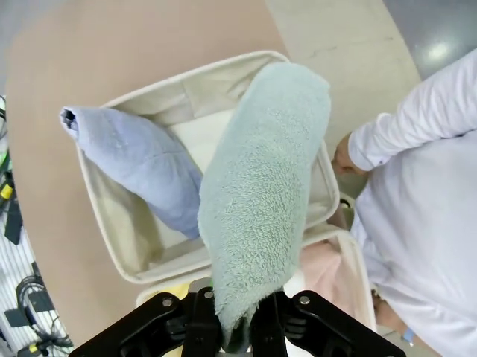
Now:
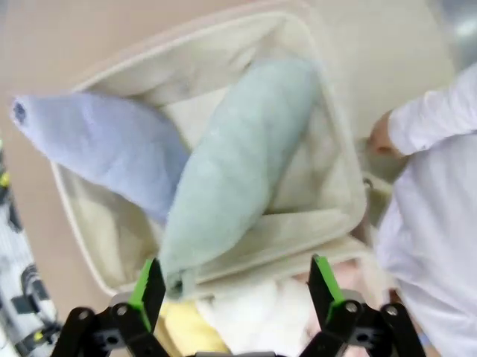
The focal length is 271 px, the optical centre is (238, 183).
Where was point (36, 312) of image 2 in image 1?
[31, 324]
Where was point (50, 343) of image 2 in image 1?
[46, 354]
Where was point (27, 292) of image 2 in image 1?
[23, 304]
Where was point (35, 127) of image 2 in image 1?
[83, 130]
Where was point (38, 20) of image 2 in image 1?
[51, 42]
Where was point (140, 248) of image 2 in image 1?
[148, 247]
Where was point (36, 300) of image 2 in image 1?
[32, 312]
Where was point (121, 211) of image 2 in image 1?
[134, 213]
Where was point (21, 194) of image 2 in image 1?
[30, 203]
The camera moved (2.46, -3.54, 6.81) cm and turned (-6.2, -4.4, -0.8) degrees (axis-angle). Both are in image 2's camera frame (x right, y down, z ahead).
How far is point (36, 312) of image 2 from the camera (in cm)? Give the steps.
Match in image 1: (31, 324)
Lens distortion: too large to triangulate
Estimated depth ≈ 59.2 cm
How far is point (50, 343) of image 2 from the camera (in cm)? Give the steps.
Match in image 1: (46, 354)
Lens distortion: too large to triangulate
Estimated depth ≈ 58.3 cm
